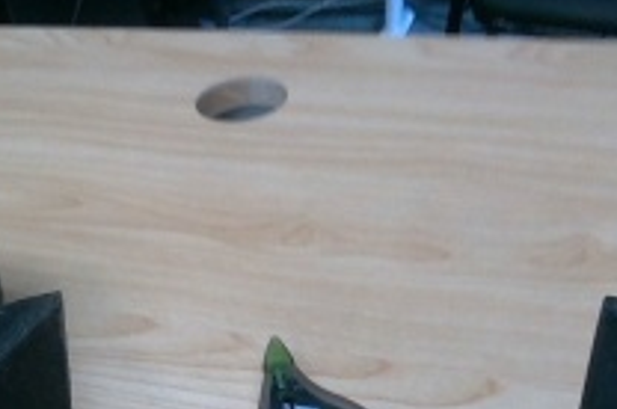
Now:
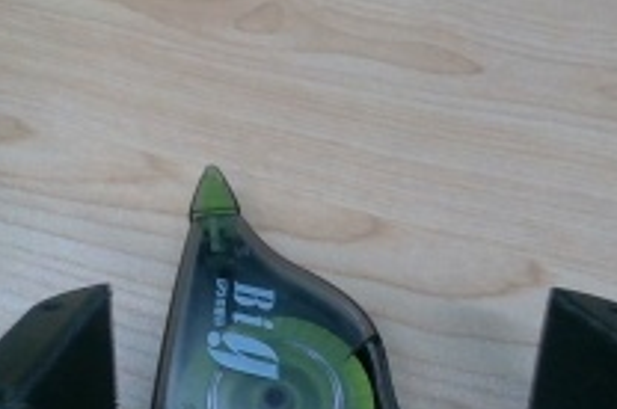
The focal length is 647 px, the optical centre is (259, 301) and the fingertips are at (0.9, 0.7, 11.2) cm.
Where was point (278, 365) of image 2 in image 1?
out of view
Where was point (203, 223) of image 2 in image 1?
[272, 372]
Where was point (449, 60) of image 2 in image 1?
[426, 251]
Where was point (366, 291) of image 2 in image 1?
[380, 407]
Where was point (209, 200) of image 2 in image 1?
[274, 357]
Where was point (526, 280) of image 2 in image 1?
[486, 391]
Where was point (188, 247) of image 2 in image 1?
[264, 388]
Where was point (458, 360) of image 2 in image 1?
out of view
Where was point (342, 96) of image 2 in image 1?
[355, 283]
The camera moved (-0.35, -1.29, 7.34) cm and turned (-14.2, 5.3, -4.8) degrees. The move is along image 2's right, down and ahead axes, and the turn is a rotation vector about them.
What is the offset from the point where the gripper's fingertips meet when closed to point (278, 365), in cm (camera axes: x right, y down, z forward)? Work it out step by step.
Match in image 1: out of view, so can't triangulate
Depth ≈ 10.3 cm
Right of the camera = (x - centre x) · depth / focal length = (278 - 259) · 10.3 / 647 = 0.3 cm
Down from the camera = (y - centre y) · depth / focal length = (365 - 301) · 10.3 / 647 = 1.0 cm
Offset = (right, down, depth) - fingertips = (0.3, 1.0, 10.3) - (0.9, 0.7, 11.2) = (-0.6, 0.3, -0.9) cm
Between the fingers? yes
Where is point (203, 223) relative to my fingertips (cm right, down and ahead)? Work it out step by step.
Match in image 1: (272, 372)
Lens distortion: small
Corrected for the turn = (272, 372) rotated by (14.2, -5.3, 4.8) degrees = (213, 209)
Parallax in y = 209 - 223 = -14 px
Pixels from centre = 209 - 301 = -92 px
Depth = (focal length · move down - pixels from centre · move ahead) / parallax = (647 · (-1.29) - (-92) · 7.34) / (-14) = (-834.63 - (-675.28)) / (-14) = -159.35 / (-14) = 11.4 cm
Right of the camera = (x - centre x) · depth / focal length = (203 - 259) · 11.4 / 647 = -1.0 cm
Down from the camera = (y - centre y) · depth / focal length = (223 - 301) · 11.4 / 647 = -1.4 cm
Offset = (right, down, depth) - fingertips = (-1.0, -1.4, 11.4) - (0.9, 0.7, 11.2) = (-1.9, -2.1, 0.2) cm
Between the fingers? no
